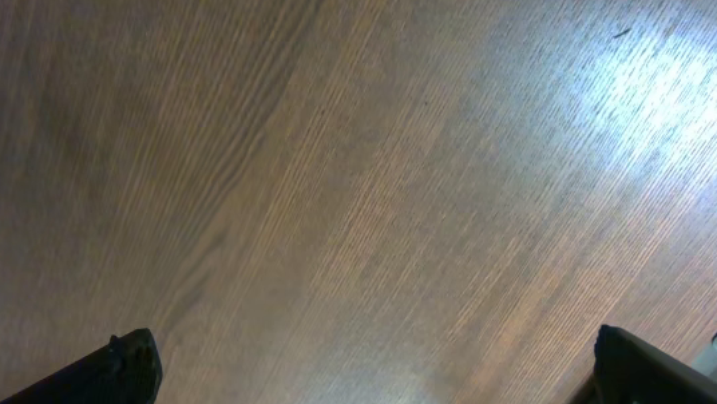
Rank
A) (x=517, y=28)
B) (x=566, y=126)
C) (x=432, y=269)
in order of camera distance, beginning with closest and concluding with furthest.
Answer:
(x=517, y=28)
(x=566, y=126)
(x=432, y=269)

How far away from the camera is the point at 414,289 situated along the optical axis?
318 millimetres

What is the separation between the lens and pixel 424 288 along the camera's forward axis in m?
0.32

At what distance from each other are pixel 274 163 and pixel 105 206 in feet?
0.40

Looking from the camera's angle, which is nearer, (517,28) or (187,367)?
(517,28)

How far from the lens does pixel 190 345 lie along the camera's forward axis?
1.104ft

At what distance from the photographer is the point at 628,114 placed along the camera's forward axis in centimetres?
27.2

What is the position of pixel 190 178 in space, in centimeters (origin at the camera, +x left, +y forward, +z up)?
(11.1, 28.9, 1.6)

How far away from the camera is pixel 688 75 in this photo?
26.3cm

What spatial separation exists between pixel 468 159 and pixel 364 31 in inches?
4.11

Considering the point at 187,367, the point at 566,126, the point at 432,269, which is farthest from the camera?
the point at 187,367

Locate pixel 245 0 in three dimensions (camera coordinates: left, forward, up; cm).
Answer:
(6.5, 25.0, 11.7)

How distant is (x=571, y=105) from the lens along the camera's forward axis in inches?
10.63

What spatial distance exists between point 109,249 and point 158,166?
0.07 m

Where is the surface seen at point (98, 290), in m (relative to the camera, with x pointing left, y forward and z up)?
(0.190, 0.319, -0.065)

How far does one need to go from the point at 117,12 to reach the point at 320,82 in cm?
12.4

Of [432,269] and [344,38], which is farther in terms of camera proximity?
[432,269]

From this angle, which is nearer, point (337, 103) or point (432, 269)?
point (337, 103)

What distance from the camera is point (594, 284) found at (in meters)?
0.32

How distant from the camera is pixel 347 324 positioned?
12.96 inches

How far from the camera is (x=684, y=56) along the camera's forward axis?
0.851 feet

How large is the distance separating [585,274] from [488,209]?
0.303ft

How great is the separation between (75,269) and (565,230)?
0.35m
